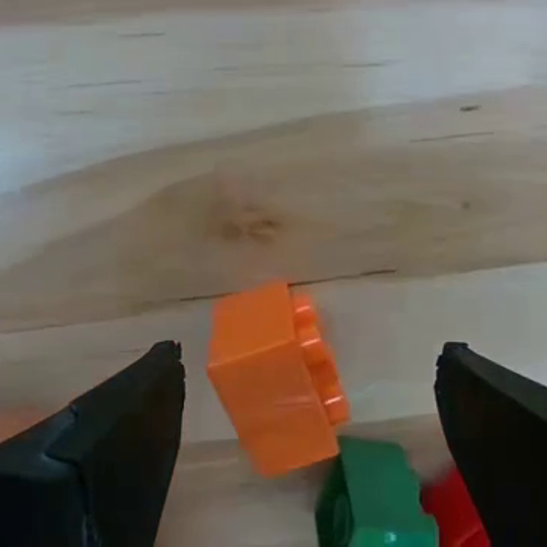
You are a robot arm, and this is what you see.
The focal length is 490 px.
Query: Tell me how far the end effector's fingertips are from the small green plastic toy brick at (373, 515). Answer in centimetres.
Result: roughly 4.5 cm
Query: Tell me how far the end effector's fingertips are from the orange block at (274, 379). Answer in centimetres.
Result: roughly 1.4 cm
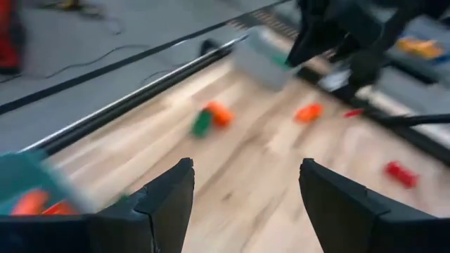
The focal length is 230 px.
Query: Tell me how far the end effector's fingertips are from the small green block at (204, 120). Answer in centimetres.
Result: roughly 38.9 cm
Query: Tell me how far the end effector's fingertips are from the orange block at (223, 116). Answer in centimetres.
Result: roughly 39.7 cm
